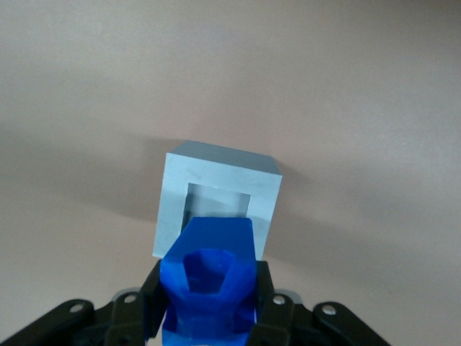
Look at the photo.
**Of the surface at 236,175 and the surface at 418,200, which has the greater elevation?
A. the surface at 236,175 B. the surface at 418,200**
A

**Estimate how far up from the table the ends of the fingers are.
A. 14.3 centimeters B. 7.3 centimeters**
A

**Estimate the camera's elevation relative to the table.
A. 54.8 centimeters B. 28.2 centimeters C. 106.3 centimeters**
B

